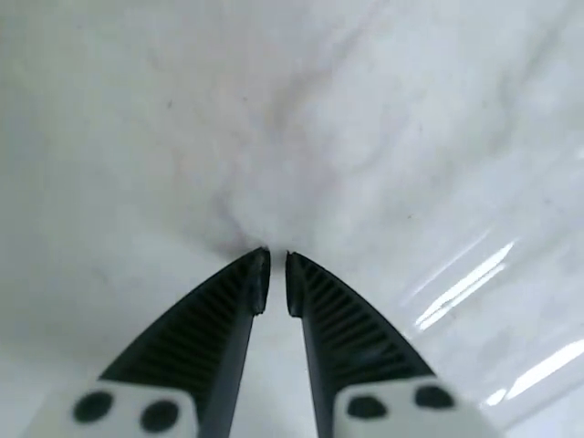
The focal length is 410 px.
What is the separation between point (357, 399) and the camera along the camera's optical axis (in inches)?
3.06

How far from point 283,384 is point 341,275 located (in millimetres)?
57

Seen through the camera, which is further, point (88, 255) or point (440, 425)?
point (88, 255)

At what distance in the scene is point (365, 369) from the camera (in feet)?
0.287

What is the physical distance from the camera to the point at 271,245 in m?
0.139

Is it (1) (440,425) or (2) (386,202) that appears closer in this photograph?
(1) (440,425)

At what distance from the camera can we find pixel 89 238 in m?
0.139

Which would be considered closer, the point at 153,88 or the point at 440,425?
the point at 440,425

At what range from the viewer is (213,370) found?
0.288ft

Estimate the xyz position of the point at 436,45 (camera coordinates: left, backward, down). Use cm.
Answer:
(-3.7, -11.2, -4.7)

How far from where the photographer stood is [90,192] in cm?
13.1

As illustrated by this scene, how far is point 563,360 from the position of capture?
16.1 centimetres

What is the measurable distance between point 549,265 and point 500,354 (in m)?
0.041

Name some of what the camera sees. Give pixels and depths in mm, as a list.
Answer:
- white table (137, 109): 119 mm

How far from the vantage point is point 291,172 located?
0.418 ft

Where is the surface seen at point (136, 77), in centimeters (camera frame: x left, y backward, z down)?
(4.6, -11.5, -4.0)

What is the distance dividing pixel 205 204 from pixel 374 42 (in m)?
0.070
